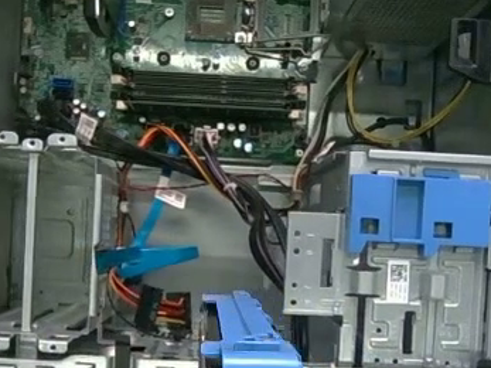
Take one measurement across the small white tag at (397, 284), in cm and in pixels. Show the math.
Real size ~ 2.5 cm
Opposite edges: (396, 303), (399, 261)
Size in pixels = sqrt((399 - 396)**2 + (303 - 261)**2) = 42 px
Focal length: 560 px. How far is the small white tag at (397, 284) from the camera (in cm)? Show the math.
Distance = focal length * real size / size in pixels = 560 * 2.5 / 42 = 33.3 cm
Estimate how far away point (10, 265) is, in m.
0.48
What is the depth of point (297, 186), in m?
0.45
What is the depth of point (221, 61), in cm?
47.2
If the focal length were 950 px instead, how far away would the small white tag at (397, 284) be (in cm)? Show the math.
Distance = focal length * real size / size in pixels = 950 * 2.5 / 42 = 56.5 cm
